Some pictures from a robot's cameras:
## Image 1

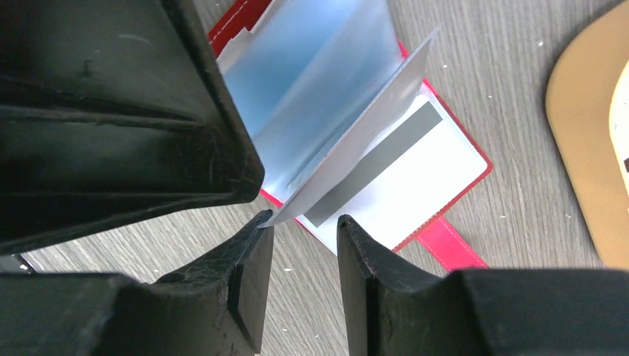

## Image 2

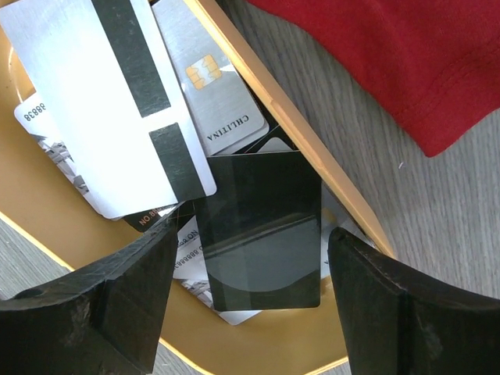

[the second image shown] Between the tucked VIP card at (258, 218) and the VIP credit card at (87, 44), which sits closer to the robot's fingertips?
The tucked VIP card.
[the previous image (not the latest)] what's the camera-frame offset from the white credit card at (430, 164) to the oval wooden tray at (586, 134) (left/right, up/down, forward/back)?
Right 65 mm, up 13 mm, back 31 mm.
